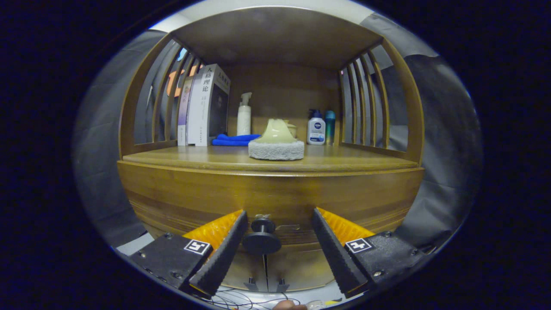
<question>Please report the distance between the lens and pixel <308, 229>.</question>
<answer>Approximately 153 millimeters.</answer>
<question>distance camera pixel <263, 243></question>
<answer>Approximately 104 millimeters.</answer>
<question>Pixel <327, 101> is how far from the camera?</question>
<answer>Approximately 543 millimeters.</answer>
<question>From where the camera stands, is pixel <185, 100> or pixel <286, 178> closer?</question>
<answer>Pixel <286, 178>.</answer>
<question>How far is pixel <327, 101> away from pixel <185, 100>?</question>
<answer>Approximately 551 millimeters.</answer>
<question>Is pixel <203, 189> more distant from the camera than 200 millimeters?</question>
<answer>No.</answer>
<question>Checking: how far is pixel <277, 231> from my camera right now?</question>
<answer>Approximately 151 millimeters.</answer>
